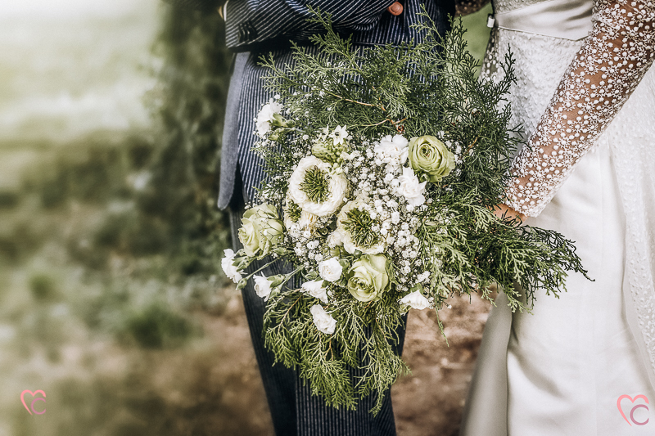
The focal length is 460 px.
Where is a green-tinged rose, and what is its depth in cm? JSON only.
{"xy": [260, 230], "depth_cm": 57.3}
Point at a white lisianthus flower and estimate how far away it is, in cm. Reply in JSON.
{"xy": [332, 187], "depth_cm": 51.7}
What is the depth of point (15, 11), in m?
0.644
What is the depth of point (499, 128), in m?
0.559
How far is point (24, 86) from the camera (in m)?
0.654
